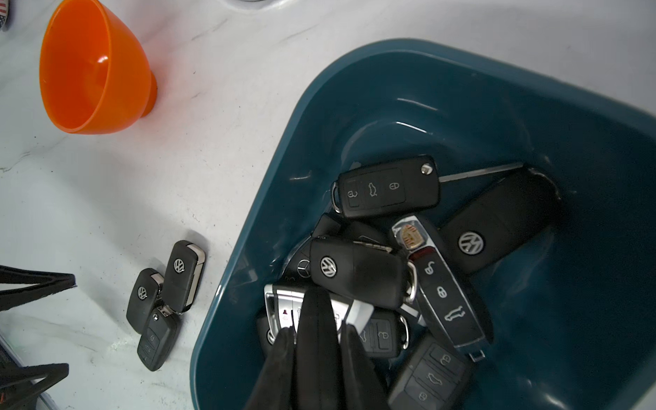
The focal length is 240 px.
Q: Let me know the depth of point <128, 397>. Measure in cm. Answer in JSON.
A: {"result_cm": 26.9}
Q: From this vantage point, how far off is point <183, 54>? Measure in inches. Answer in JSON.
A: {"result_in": 9.1}
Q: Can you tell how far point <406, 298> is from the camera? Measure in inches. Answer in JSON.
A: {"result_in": 5.6}
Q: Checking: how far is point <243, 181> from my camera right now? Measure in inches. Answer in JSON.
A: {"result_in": 8.4}
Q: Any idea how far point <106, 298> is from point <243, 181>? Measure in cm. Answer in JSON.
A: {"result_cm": 24.5}
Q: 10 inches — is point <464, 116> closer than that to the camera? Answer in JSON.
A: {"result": true}
